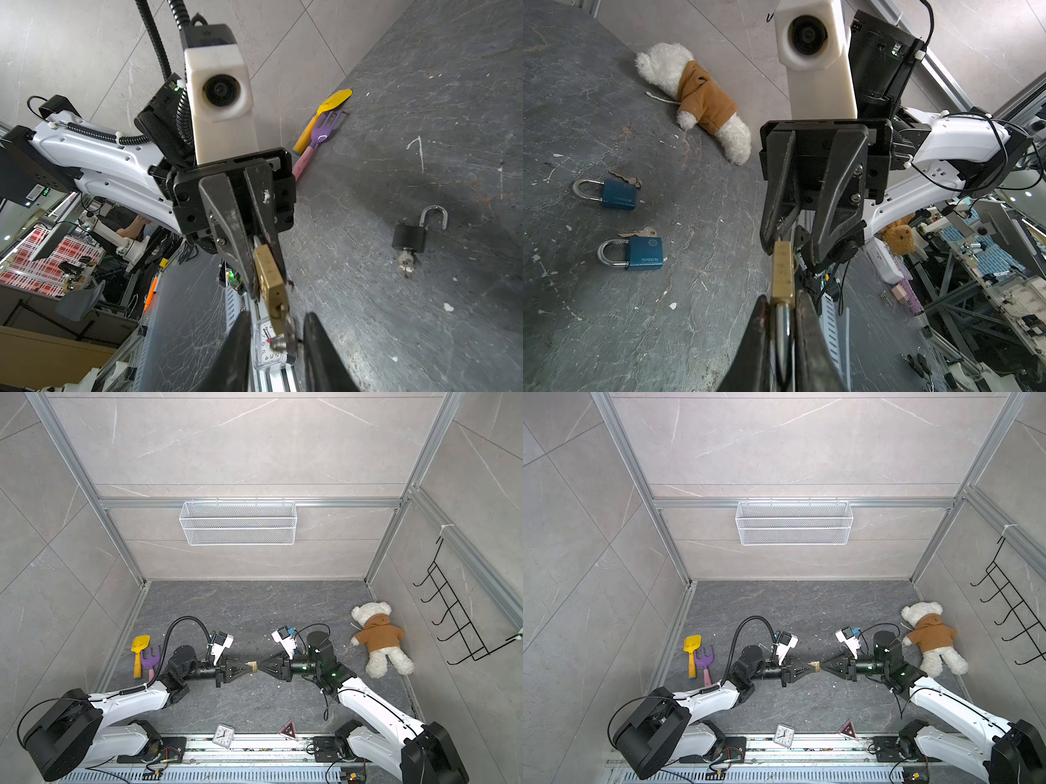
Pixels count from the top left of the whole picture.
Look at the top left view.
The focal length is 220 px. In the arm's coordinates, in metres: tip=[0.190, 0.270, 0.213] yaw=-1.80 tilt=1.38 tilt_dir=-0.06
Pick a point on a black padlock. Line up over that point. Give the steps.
Black padlock: at (410, 238)
Going straight down, the gripper lands at: (287, 327)
Gap right in the image ≈ 0.052 m
Gap up in the image ≈ 0.125 m
Image right, in the arm's axes = (cos(yaw), sin(yaw)) = (cos(-1.80), sin(-1.80)) = (-0.227, -0.974)
Image up, in the arm's axes = (-sin(yaw), cos(yaw)) = (0.974, -0.227)
Move = gap right × image right + gap up × image up = 0.052 × (-0.227, -0.974) + 0.125 × (0.974, -0.227) = (0.110, -0.079) m
Goal = tip + move = (0.190, 0.270) + (0.110, -0.079) = (0.300, 0.191) m
Length of the move = √(0.110² + (-0.079)²) = 0.135 m
Lined up to begin with (within 0.02 m)? 0.135 ≥ 0.02, so no
